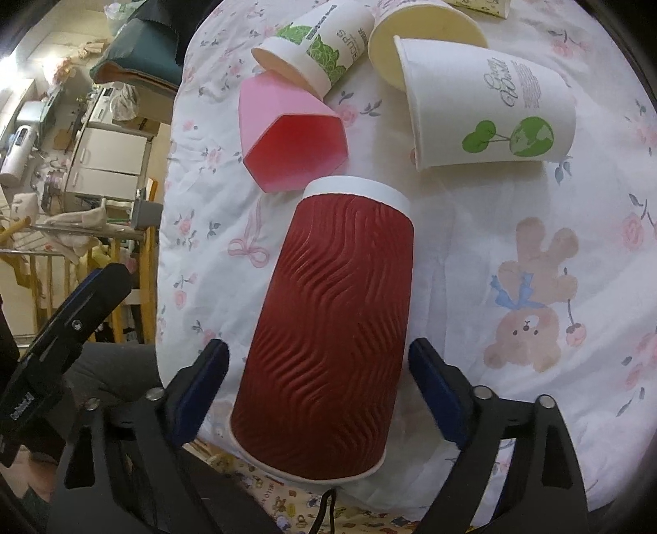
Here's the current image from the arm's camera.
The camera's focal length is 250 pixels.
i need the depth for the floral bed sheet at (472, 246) 11.2 cm
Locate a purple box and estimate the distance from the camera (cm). This photo doesn't show any purple box.
